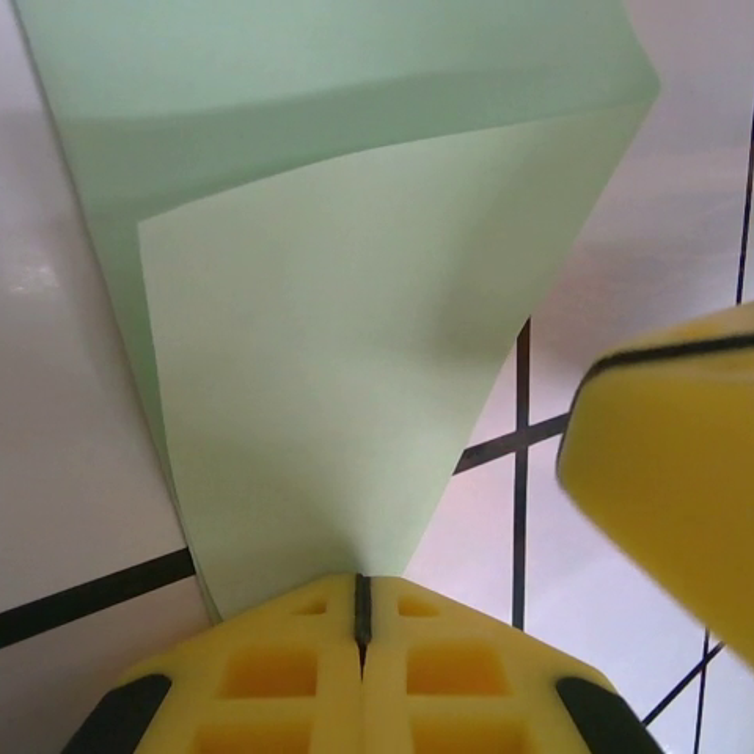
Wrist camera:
tool tip to the paper at (x=325, y=362) along axis:
0.9 centimetres
sideways offset of the paper at (x=325, y=362) from fingertips:
0.5 centimetres to the left
